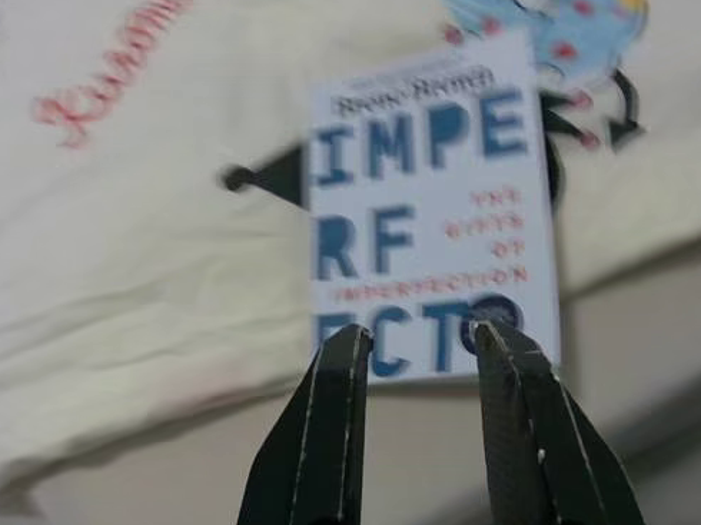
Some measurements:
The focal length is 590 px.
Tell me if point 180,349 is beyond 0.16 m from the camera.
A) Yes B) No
A)
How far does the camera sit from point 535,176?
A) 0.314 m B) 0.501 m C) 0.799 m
A)
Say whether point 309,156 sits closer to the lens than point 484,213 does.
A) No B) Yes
A)
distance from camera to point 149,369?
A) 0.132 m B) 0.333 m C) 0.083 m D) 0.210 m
B)
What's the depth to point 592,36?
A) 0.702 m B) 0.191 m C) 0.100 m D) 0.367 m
D)
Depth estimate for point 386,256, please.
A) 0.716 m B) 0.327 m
B)
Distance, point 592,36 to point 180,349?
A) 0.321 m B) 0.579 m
A)
